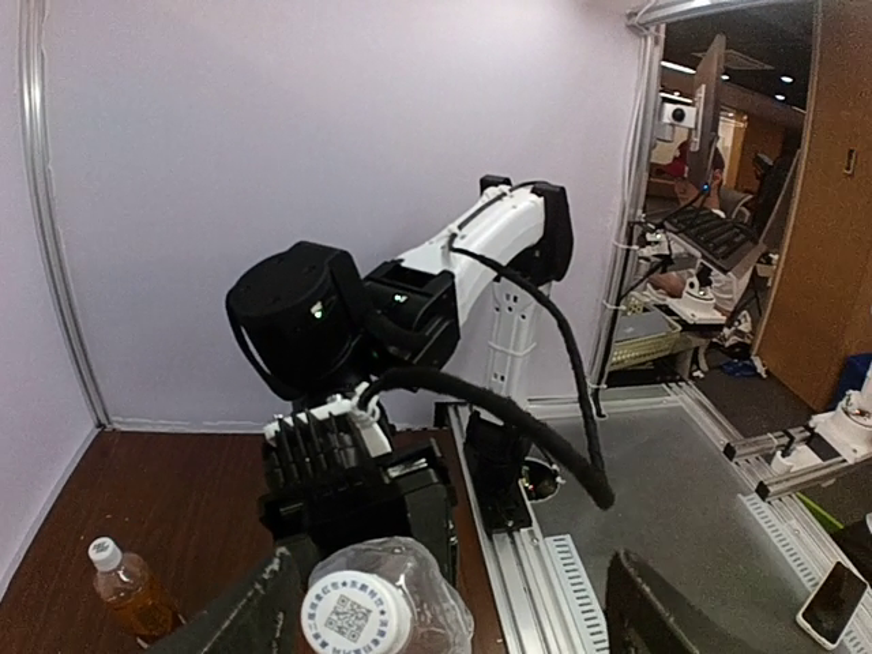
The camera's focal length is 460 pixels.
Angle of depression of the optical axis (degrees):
26
